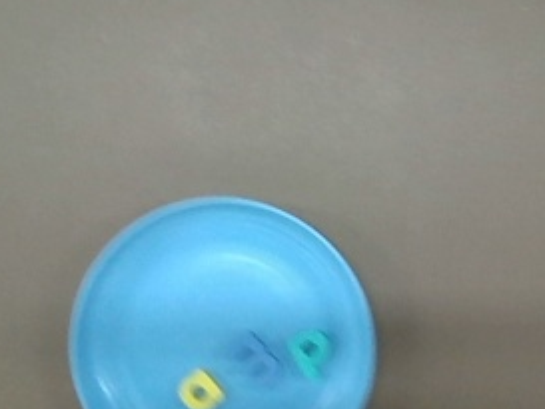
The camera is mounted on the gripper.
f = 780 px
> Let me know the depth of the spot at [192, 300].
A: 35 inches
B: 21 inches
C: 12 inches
B
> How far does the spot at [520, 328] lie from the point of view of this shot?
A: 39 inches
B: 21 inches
B
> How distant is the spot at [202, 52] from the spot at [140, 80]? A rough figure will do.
2 inches
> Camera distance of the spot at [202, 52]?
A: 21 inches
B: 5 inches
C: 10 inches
A
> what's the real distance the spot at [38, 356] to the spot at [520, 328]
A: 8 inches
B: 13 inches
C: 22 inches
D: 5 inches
B
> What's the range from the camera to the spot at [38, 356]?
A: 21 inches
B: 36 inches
A
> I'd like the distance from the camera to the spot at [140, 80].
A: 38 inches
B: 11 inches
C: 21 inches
C
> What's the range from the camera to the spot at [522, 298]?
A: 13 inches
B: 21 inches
B
